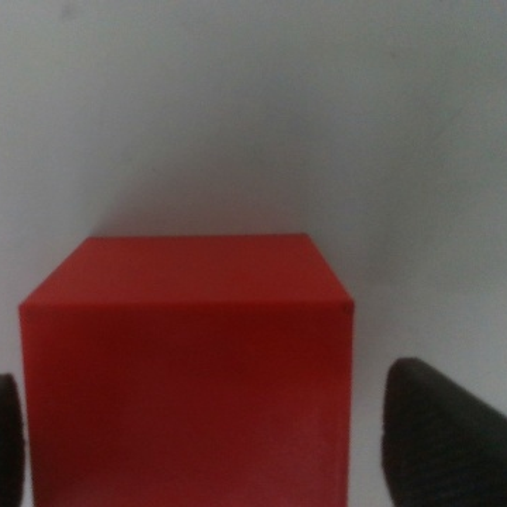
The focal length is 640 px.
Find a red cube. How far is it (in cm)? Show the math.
Location: (189, 330)
Opposite edges: (24, 371), (349, 371)
Apparent size = 349 - 24 = 325 px
Real size ≈ 4.9 cm
Distance = focal length * real size / apparent size = 640 * 4.9 / 325 = 9.6 cm
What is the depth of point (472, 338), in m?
0.15
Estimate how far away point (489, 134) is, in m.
0.14
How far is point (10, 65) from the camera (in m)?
0.14
